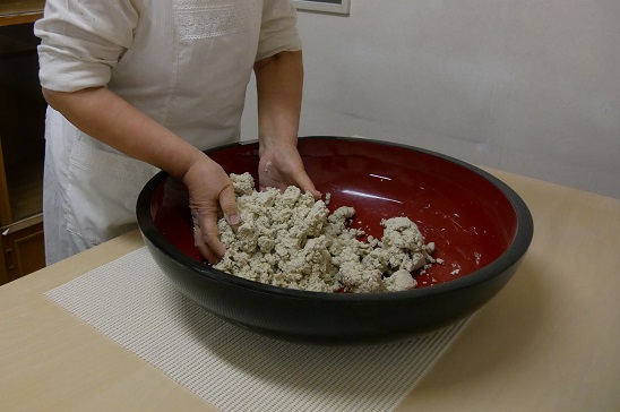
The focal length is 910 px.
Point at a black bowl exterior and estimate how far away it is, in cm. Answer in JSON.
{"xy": [334, 306], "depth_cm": 109.6}
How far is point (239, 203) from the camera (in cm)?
139.1
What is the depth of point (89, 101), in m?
1.36
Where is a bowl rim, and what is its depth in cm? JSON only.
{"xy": [285, 292], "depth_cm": 110.0}
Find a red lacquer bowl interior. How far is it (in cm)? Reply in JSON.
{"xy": [378, 198], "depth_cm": 154.8}
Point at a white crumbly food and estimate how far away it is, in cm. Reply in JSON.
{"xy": [316, 243], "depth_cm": 128.8}
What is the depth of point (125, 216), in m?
1.60
